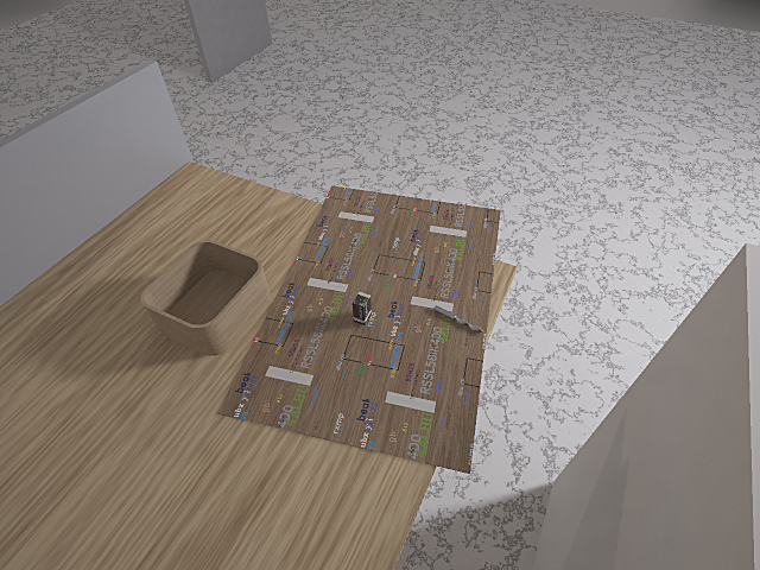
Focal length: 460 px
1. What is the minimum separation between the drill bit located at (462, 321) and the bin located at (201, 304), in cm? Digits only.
29.8
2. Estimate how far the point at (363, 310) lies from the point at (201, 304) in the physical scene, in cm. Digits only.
30.2
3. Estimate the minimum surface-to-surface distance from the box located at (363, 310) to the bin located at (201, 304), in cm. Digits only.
16.5
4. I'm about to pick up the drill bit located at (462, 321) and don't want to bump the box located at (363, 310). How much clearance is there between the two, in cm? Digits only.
11.0
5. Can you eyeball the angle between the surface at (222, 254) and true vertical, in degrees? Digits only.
1
